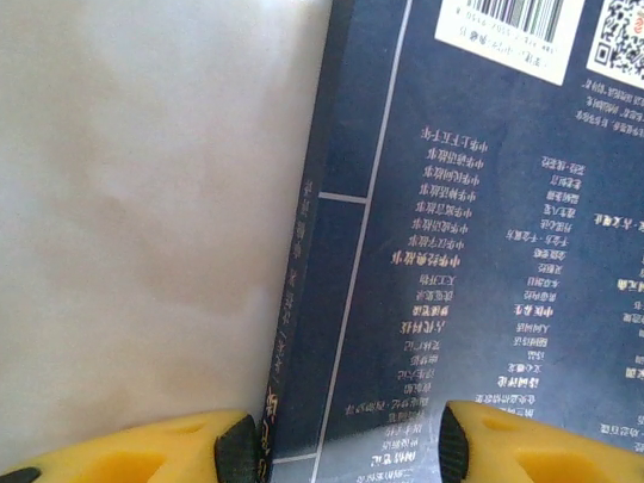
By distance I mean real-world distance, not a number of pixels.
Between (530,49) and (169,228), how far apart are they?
0.237 feet

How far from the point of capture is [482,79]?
8.3 cm

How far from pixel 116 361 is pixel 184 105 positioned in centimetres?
4.2

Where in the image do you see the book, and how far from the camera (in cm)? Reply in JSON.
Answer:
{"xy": [501, 260], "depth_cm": 9.2}

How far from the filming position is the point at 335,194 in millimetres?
77

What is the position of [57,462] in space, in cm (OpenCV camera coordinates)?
(-3.7, 3.1, 6.7)

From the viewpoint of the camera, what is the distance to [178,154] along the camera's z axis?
0.07m

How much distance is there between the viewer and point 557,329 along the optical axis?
0.327ft

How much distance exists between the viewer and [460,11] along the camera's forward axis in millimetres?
79

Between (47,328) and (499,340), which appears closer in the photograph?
(47,328)

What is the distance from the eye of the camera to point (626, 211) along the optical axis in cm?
10.0

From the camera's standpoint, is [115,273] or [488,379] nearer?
[115,273]

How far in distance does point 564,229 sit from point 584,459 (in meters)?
0.05

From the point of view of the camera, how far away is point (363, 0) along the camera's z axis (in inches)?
2.85

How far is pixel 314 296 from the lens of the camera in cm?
8.0

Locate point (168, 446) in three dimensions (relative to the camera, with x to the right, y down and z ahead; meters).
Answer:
(-0.023, 0.031, 0.072)

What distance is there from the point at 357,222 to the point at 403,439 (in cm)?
4.5
